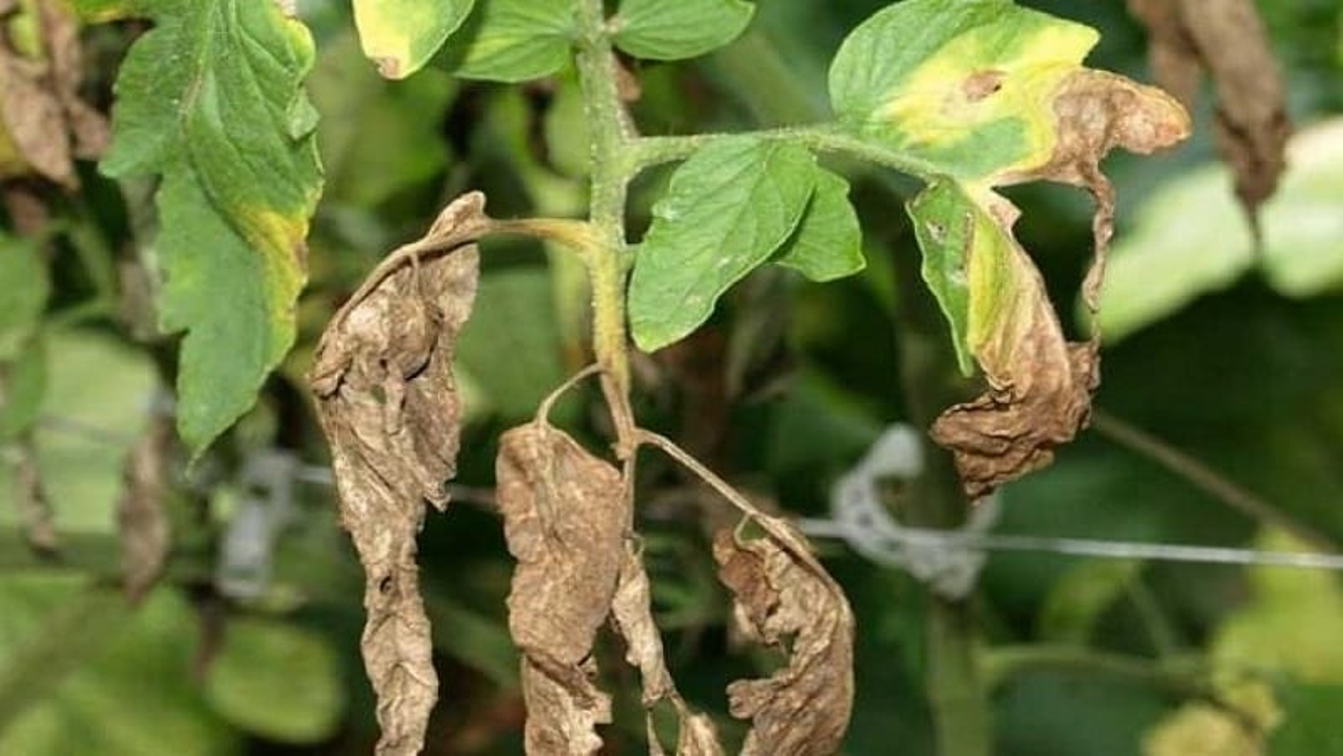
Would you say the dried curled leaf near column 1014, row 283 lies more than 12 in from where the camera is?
Yes
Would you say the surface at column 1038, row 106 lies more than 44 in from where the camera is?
No
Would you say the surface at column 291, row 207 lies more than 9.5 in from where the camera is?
Yes
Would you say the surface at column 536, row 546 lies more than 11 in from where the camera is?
Yes
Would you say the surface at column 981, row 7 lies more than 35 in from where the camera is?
No
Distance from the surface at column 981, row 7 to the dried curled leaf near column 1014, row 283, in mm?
Taking depth into account, the dried curled leaf near column 1014, row 283 and the surface at column 981, row 7 are 37 mm apart.
